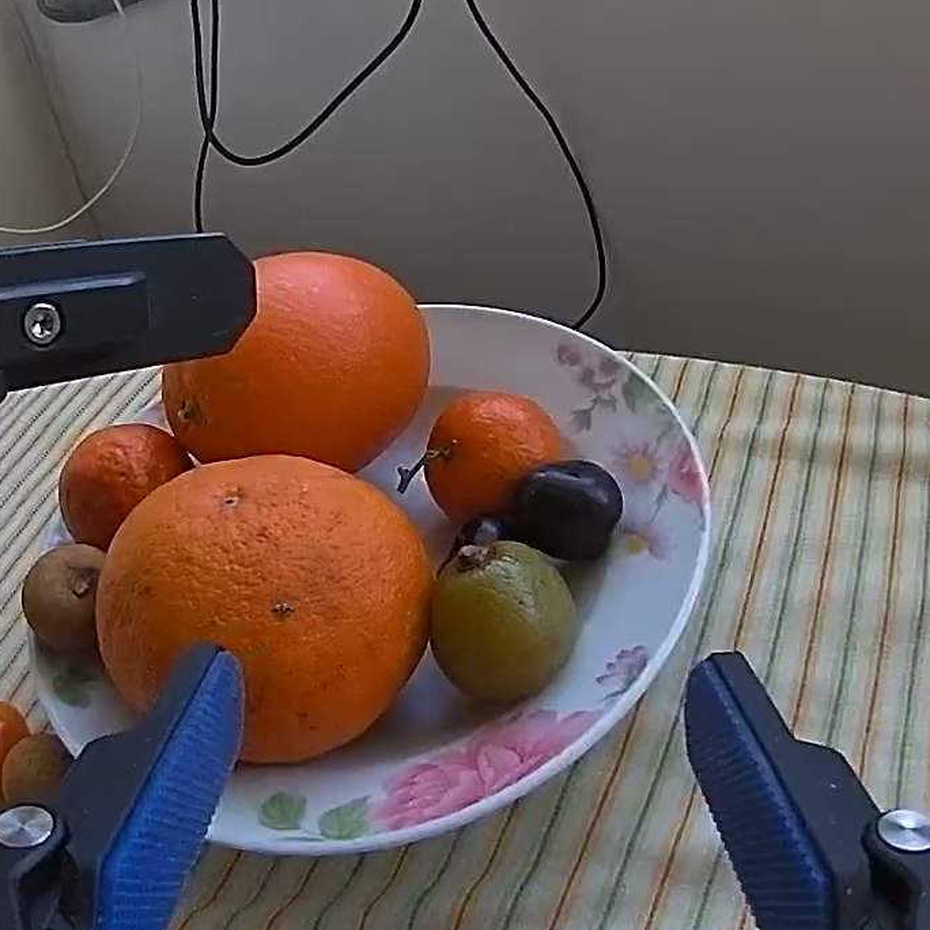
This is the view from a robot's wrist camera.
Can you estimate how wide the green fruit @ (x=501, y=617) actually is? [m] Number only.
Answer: 0.031
